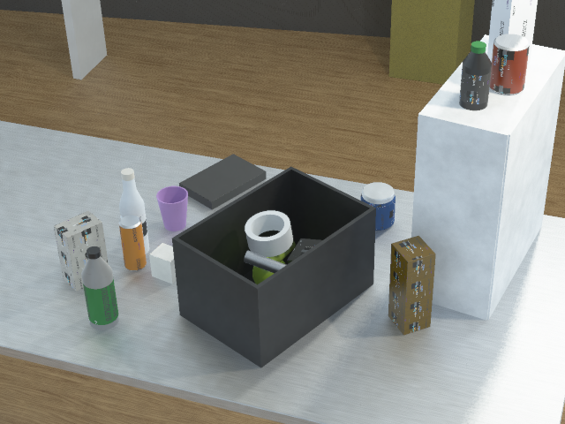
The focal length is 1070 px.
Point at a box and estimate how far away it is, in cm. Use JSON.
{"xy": [411, 284], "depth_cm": 230.6}
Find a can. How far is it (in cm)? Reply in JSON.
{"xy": [509, 64], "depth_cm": 222.2}
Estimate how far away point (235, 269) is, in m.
2.532
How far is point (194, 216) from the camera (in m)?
2.771
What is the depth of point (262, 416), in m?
2.224
